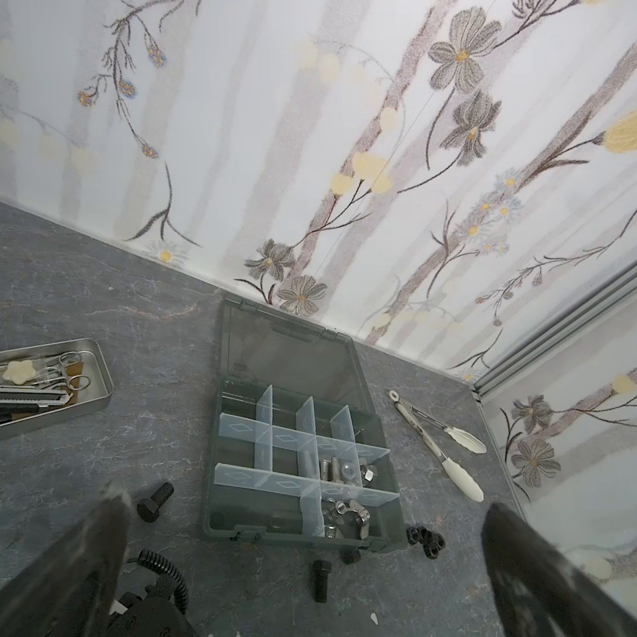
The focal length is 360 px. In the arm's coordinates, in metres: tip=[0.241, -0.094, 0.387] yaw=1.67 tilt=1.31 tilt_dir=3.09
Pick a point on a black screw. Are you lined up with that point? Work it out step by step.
Black screw: at (149, 505)
Spot straight below the gripper: below the image
Gap right in the image: about 0.014 m
Gap up in the image: about 0.117 m
Image right, in the arm's axes = (cos(yaw), sin(yaw)) = (cos(1.67), sin(1.67)) = (-0.099, 0.995)
Image up, in the arm's axes = (-sin(yaw), cos(yaw)) = (-0.995, -0.099)
Move = gap right * image right + gap up * image up = 0.014 * (-0.099, 0.995) + 0.117 * (-0.995, -0.099) = (-0.118, 0.002) m
Target = tip + move = (0.241, -0.094) + (-0.118, 0.002) = (0.123, -0.092) m
Distance to move = sqrt((-0.118)^2 + 0.002^2) = 0.118 m
Lined up (within 0.02 m)? 0.118 >= 0.02, so no
